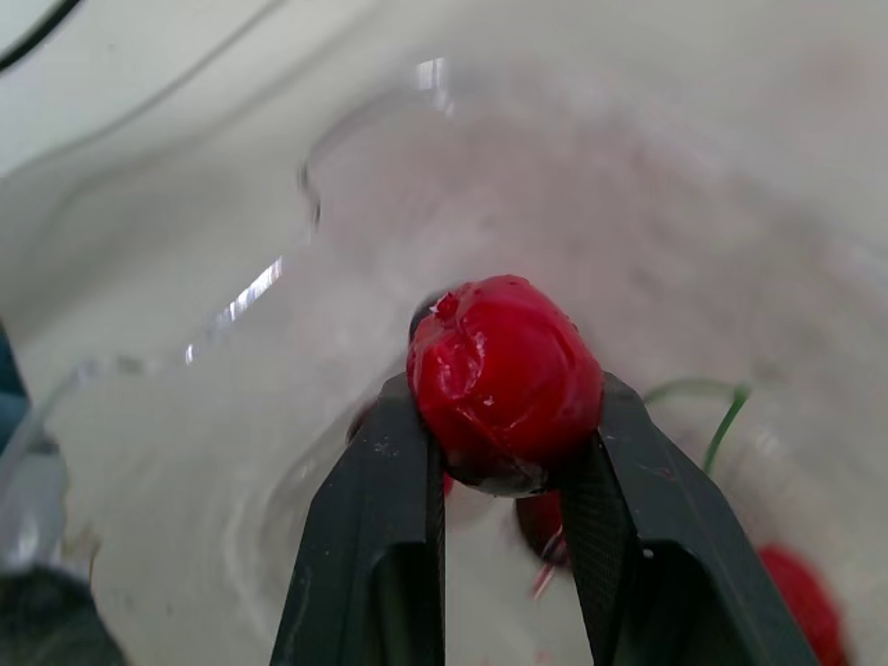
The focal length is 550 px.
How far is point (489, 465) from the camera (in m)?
0.070
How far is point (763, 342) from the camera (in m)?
0.142
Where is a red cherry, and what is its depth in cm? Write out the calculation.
Position in the image: (504, 375)
Opposite edges: (426, 421), (586, 348)
Size in pixels = sqrt((586 - 426)^2 + (421 - 348)^2) = 176 px
Real size: about 2.4 cm
Depth = focal length * real size / size in pixels = 550 * 2.4 / 176 = 7.5 cm
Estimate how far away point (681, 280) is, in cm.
15.4
